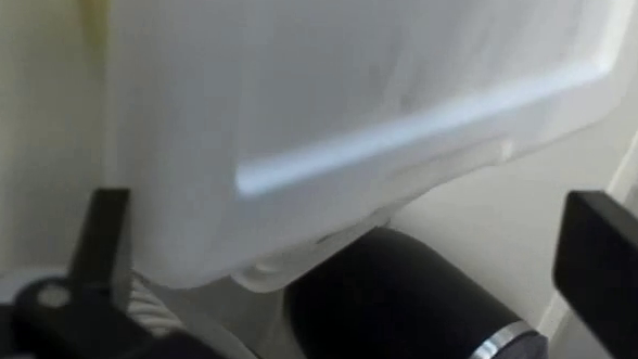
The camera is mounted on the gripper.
real distance point (444, 334) to point (0, 336)	0.306 m.
point (500, 303) observed depth	0.414 m.
greater camera distance (point (617, 223), point (0, 336))	Point (617, 223).
point (21, 100) depth (from camera)	0.268 m.
camera depth of point (7, 289)	0.295 m.
measured distance point (500, 303) to point (351, 251)	0.077 m.
camera depth of point (351, 251)	0.432 m.
est. distance point (7, 289) to point (617, 223)	0.226 m.
